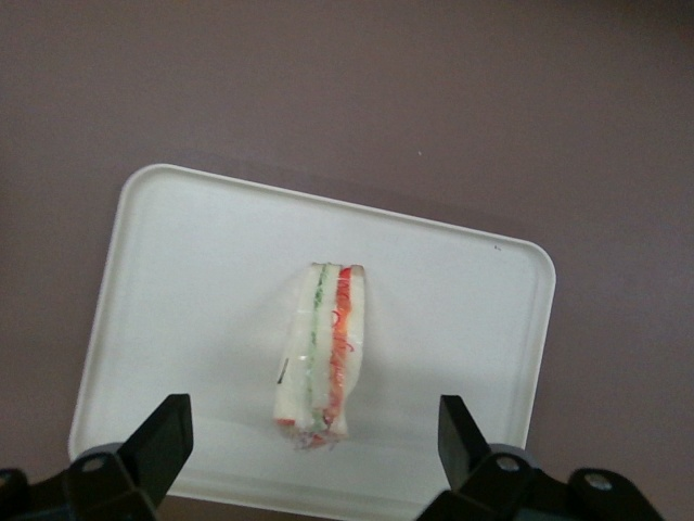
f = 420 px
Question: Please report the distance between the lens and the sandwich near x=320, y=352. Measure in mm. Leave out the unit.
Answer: 321

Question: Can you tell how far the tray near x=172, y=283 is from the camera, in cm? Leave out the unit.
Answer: 35.1

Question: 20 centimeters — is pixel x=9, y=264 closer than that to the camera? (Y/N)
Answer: N

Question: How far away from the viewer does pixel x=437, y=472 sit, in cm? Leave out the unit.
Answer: 37.0

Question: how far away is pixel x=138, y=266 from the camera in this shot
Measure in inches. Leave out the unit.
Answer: 13.7

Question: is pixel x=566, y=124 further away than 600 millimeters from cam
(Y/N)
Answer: N

